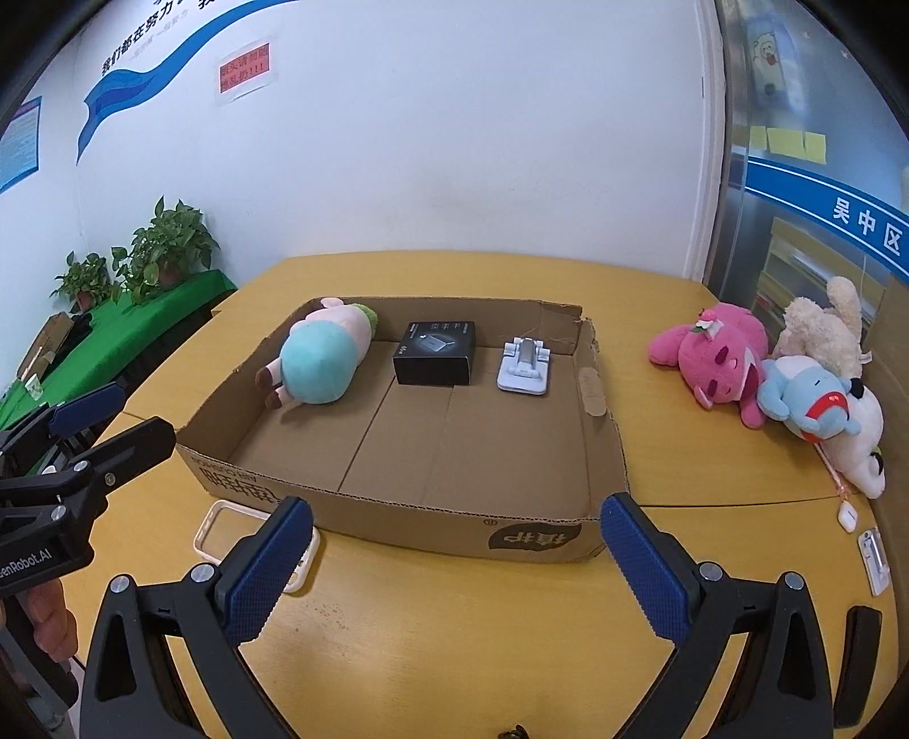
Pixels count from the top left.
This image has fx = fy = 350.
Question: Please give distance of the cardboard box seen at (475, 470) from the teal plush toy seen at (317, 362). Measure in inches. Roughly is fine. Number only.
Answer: 9

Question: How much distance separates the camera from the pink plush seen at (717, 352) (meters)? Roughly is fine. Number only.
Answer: 0.38

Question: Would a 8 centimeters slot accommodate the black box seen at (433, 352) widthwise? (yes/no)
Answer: No

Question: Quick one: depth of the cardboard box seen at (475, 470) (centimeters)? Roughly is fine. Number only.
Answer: 36

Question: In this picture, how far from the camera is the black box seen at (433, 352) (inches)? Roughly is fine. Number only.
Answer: 18

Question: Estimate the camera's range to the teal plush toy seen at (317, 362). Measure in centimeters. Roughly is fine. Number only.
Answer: 39

